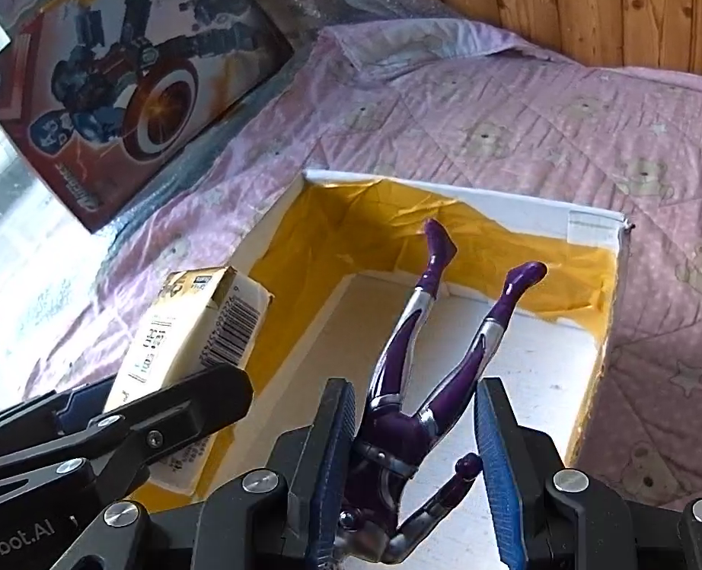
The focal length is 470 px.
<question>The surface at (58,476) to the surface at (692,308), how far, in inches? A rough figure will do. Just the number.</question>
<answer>15</answer>
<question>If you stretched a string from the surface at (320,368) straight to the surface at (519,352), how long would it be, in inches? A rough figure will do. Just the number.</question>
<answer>6</answer>
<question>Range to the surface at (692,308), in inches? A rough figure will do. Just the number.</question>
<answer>11</answer>
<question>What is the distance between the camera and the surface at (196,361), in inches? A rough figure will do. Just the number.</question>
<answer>6</answer>
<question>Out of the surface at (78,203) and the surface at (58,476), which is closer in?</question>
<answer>surface at (58,476)</answer>
